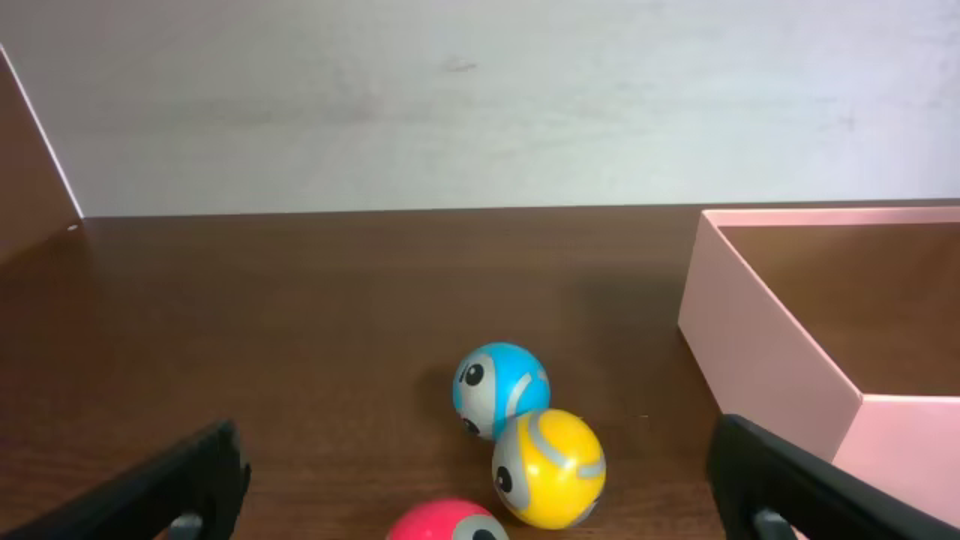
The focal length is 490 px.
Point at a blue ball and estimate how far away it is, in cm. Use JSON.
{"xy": [501, 384], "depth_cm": 27.6}
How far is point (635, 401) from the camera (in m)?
0.332
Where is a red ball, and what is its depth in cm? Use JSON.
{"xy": [452, 518], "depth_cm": 20.3}
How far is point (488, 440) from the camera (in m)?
0.288
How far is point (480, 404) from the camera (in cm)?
27.7
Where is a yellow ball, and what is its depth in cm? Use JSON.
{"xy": [548, 455], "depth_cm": 23.2}
